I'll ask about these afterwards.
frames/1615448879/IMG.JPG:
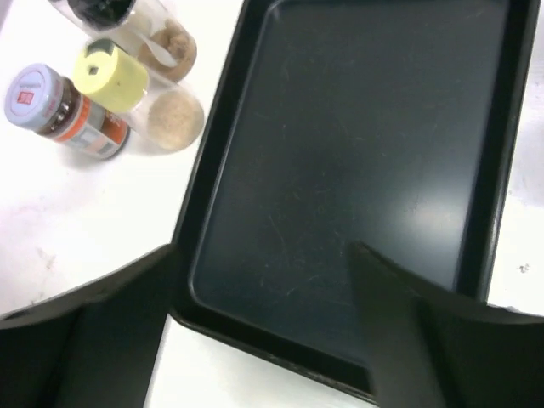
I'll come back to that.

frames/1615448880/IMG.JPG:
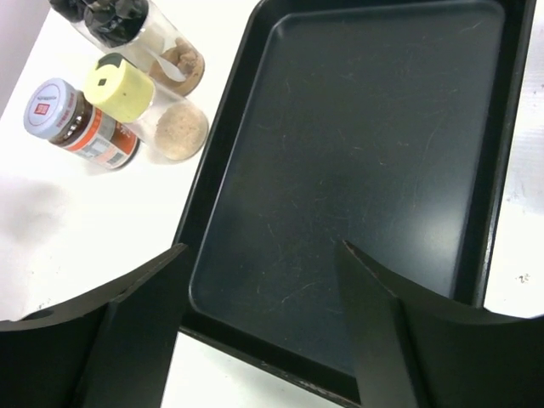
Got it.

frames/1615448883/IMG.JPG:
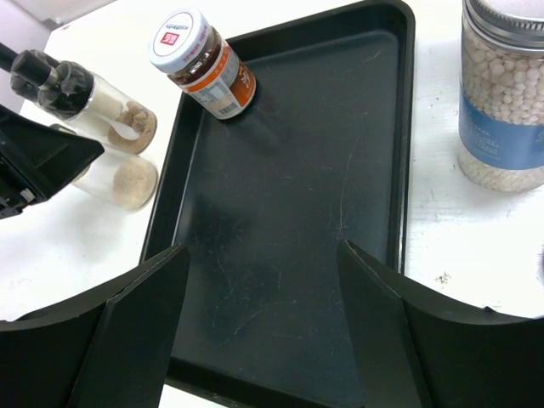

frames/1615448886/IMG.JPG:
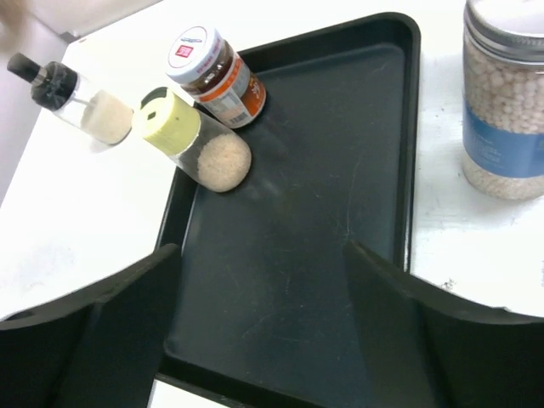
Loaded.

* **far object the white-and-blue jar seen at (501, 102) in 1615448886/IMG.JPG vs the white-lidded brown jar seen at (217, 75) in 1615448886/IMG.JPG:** The white-lidded brown jar.
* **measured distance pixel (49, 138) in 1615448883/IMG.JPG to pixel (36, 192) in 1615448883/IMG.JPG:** 0.048 m.
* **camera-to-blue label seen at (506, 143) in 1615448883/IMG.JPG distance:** 0.163 m.
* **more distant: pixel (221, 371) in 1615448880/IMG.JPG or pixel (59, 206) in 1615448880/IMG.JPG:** Pixel (59, 206) in 1615448880/IMG.JPG.
